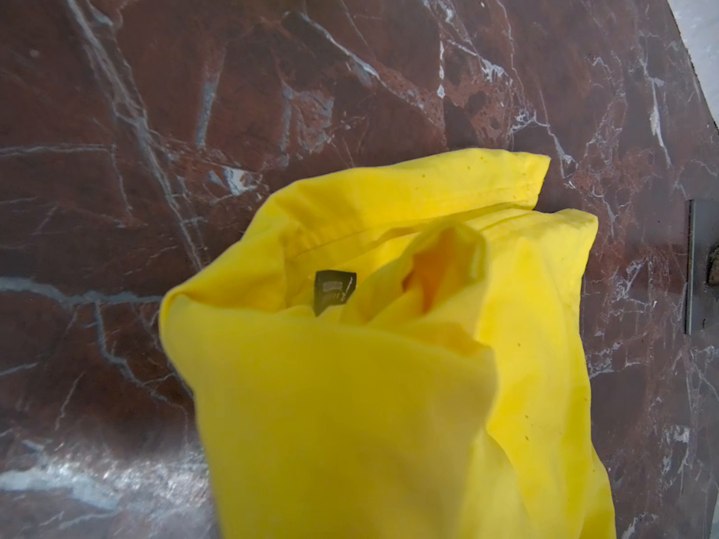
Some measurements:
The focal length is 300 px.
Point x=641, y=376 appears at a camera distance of 318 mm.
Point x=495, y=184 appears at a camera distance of 179 mm.
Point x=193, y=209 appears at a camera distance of 107 mm.
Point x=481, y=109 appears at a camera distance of 185 mm.
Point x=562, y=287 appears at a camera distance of 214 mm.
